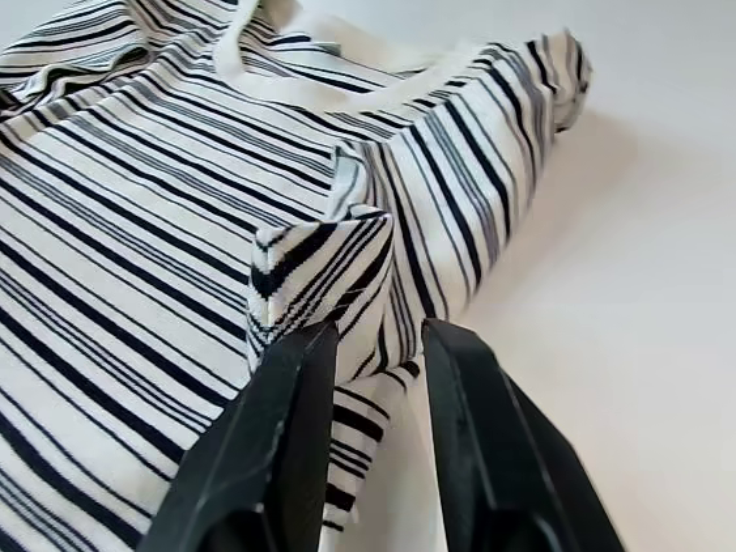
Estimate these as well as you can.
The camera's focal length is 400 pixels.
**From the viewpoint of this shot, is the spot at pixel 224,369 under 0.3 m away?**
yes

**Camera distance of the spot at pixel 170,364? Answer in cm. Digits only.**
13.5

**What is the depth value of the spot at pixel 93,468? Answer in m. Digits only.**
0.115

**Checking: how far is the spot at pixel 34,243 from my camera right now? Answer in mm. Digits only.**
167

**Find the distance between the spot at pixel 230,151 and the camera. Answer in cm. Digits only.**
19.7

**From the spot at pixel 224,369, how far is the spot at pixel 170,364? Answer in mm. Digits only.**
18

